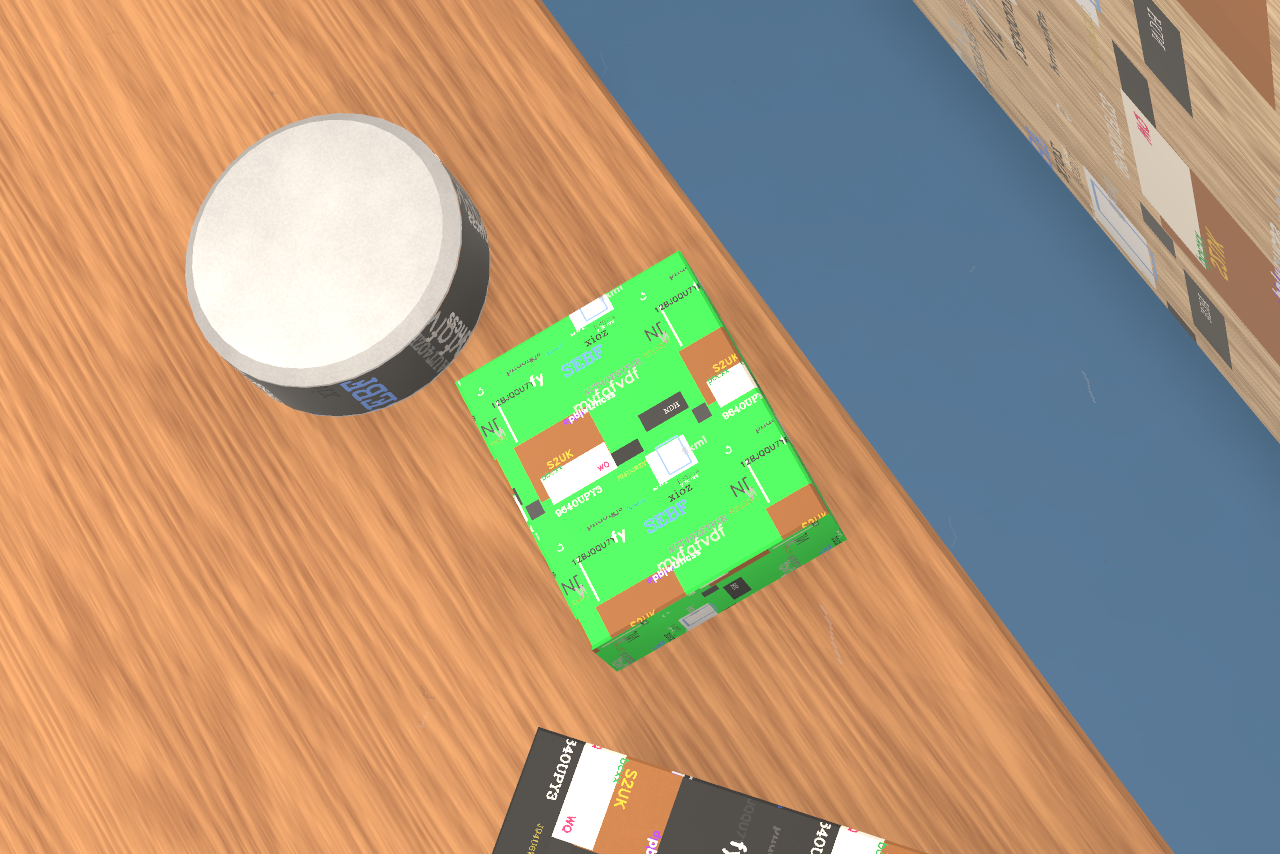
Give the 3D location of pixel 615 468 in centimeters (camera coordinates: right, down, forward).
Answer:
(-0.7, 1.1, 70.4)

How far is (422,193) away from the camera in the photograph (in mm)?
738

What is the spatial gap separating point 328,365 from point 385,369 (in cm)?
1.6

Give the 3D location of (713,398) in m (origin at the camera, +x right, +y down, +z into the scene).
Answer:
(0.020, -0.008, 0.703)

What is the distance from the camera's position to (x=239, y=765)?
735mm

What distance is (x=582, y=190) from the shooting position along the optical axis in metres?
0.764

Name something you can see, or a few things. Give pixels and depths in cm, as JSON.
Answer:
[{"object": "box", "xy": [648, 463], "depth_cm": 70.2}]

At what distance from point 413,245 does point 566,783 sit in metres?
0.170

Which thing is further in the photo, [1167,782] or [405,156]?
[1167,782]

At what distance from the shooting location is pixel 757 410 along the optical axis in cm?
69.8

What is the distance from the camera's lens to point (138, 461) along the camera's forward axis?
77.5cm

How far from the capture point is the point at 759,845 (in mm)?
632

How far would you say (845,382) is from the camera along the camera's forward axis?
1.474 meters

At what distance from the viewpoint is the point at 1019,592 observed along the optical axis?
1408 millimetres

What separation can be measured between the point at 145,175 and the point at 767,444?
235mm

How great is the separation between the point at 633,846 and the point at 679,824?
1.3 cm

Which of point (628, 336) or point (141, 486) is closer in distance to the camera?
point (628, 336)

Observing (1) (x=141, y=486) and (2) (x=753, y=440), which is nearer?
(2) (x=753, y=440)
